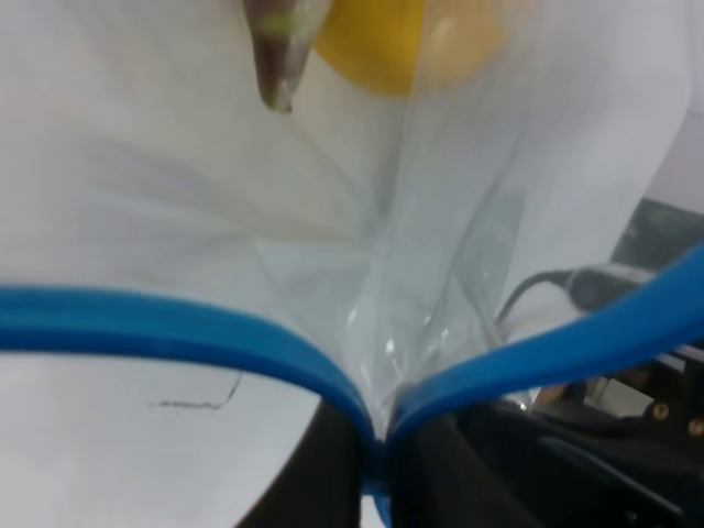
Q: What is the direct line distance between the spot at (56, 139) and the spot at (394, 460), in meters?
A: 0.115 m
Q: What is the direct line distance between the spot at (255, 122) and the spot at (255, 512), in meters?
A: 0.139 m
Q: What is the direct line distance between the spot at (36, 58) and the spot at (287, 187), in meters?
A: 0.080 m
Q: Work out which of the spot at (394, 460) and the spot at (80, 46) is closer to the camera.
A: The spot at (394, 460)
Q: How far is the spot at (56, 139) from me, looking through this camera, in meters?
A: 0.165 m
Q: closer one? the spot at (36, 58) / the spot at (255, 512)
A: The spot at (255, 512)
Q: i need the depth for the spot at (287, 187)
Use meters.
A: 0.213 m
